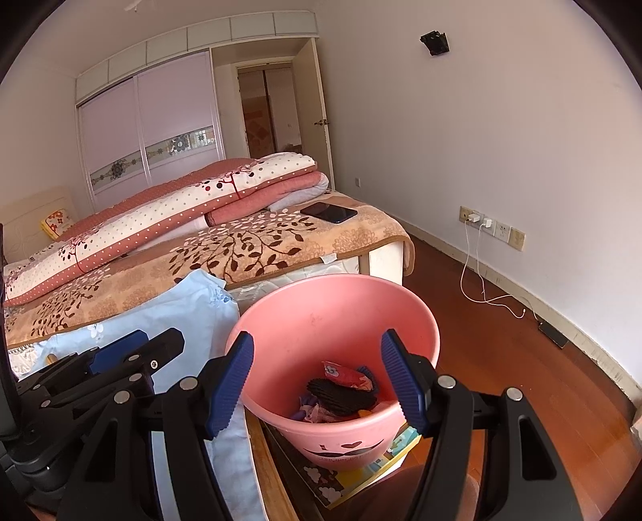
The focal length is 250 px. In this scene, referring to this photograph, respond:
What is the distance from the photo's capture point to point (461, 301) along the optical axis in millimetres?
964

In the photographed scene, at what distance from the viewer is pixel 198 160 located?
2.18 metres

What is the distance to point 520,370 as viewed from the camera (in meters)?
0.60

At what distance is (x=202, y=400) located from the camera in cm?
7.3

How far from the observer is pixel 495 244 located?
973mm

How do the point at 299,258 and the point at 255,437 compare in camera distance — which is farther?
the point at 299,258

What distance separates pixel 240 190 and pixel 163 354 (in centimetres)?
59.4

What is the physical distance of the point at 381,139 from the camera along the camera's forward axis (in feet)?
5.36

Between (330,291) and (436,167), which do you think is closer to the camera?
(330,291)

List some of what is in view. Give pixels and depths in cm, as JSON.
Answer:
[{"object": "leaf-patterned blanket", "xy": [249, 245], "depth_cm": 52.4}, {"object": "red wrapper", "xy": [345, 375], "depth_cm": 37.2}, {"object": "colourful book", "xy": [361, 473], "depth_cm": 27.8}, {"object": "pink bucket", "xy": [333, 305], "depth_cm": 35.3}, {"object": "black phone", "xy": [329, 211], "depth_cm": 60.7}, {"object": "wooden floor", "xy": [502, 361], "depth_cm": 65.8}]

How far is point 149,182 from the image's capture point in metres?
2.08

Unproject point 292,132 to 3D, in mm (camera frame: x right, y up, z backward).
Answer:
(-388, 2046, -3202)

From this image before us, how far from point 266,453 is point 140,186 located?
112.92 inches

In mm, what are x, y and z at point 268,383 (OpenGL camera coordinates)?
(-71, -155, -317)

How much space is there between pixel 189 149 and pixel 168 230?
2089 mm

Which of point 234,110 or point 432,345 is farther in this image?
point 234,110

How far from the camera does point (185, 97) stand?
5.950 feet

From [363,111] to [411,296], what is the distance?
1.98 metres
